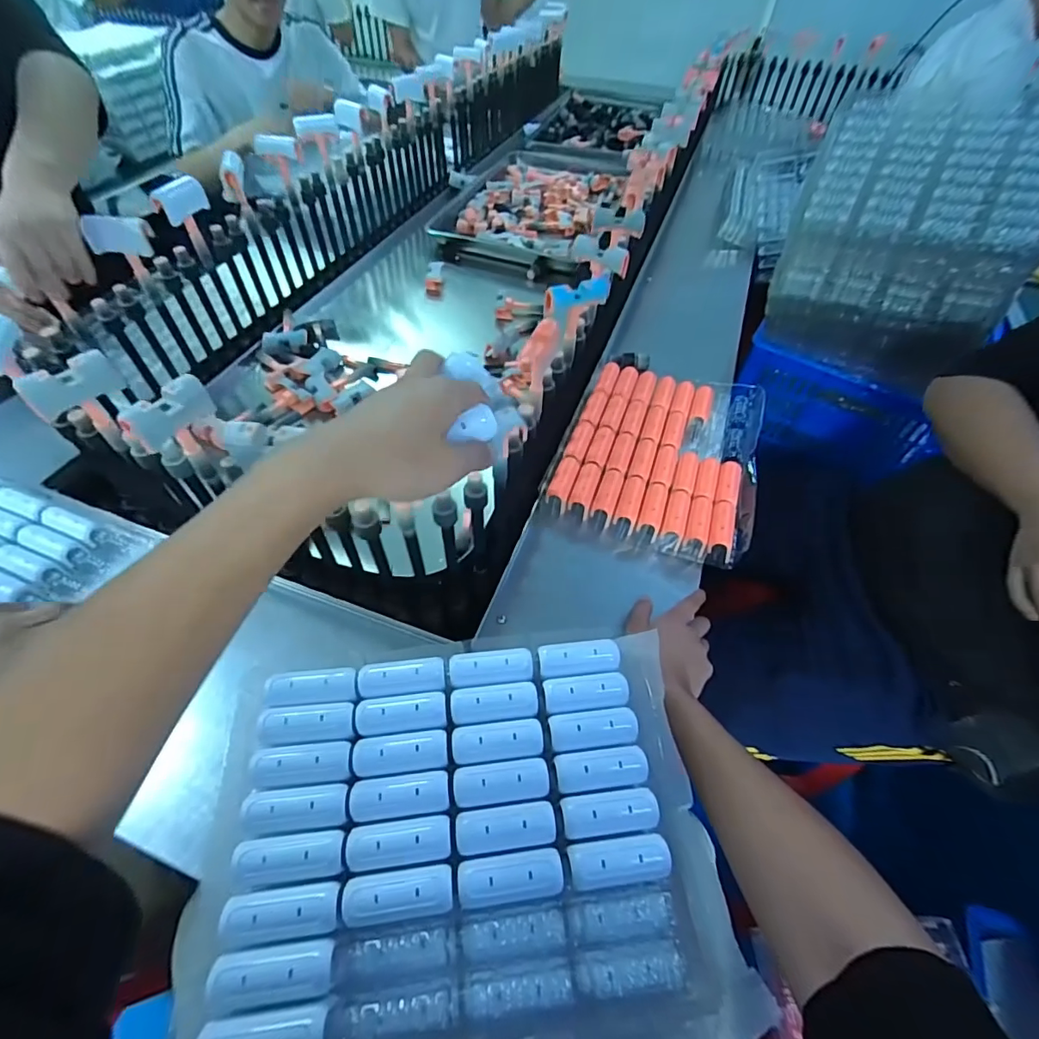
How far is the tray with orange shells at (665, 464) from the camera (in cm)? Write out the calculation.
Edge pixels: (544, 489), (752, 529)
Real size ~ 33.0 cm
Size in pixels = sqrt((752 - 544)**2 + (529 - 489)**2) = 212 px
Focal length ~ 500 px
Distance from the camera = focal length * real size / size in pixels = 500 * 33.0 / 212 = 77.8 cm
